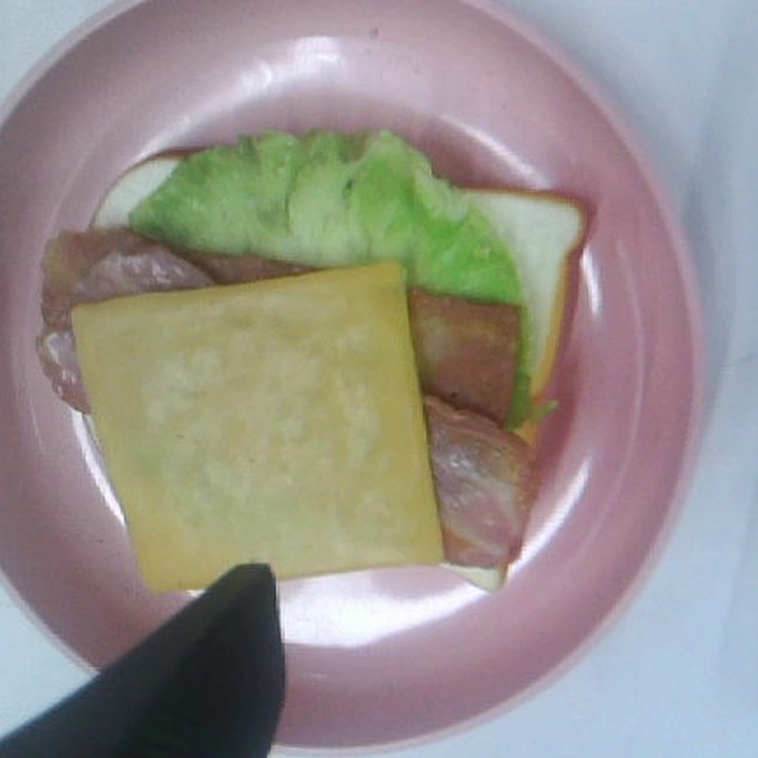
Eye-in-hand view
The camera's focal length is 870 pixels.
Moving the yellow cheese square which way, right or left, would make it more off-centre in the picture? Answer: left
Would the yellow cheese square be left of centre in a horizontally flipped copy of this image? Answer: no
